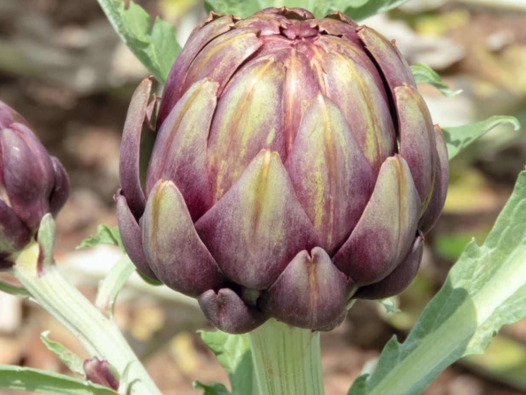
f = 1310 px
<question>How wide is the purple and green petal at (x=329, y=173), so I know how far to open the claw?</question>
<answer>2.3 cm</answer>
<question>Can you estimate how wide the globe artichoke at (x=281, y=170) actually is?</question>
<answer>9.6 cm</answer>
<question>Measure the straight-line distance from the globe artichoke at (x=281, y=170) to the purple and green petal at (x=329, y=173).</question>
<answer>1.4 cm</answer>
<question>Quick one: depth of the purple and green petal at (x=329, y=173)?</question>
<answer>37.2 cm</answer>
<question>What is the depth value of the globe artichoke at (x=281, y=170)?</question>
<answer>36.9 cm</answer>
